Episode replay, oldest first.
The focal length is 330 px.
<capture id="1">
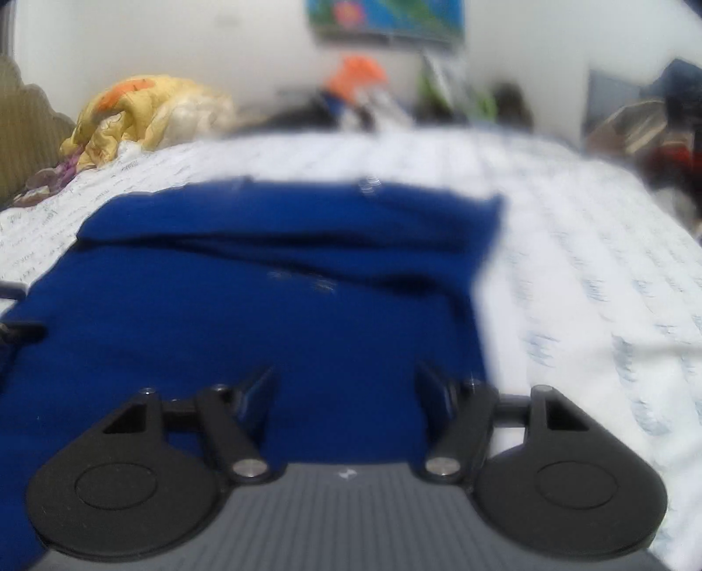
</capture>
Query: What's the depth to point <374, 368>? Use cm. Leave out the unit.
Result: 16.8
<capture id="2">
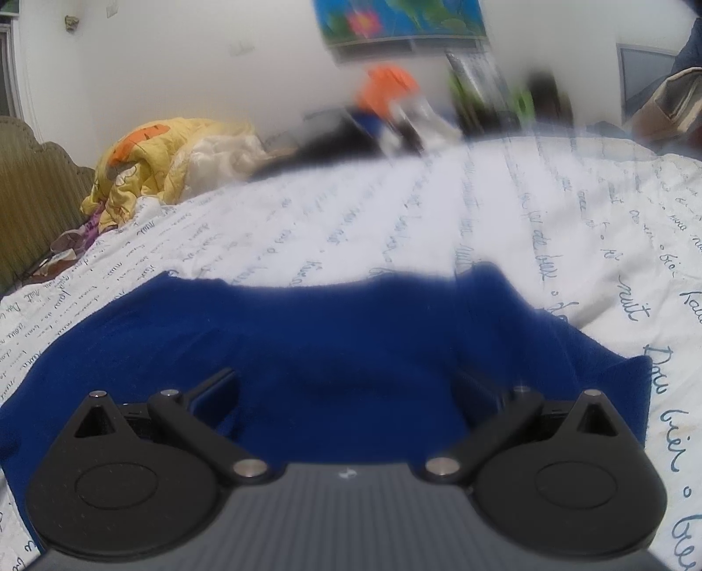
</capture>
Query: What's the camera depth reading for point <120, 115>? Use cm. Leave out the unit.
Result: 159.1
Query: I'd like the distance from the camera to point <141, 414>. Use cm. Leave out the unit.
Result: 7.6
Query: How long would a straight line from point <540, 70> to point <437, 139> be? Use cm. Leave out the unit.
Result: 221.6
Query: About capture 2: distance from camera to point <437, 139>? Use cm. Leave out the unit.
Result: 66.4
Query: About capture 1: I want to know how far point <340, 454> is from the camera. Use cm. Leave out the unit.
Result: 13.0
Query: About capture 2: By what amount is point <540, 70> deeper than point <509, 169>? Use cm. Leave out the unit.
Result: 137.6
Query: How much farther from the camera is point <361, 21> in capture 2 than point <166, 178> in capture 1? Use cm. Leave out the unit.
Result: 111.4
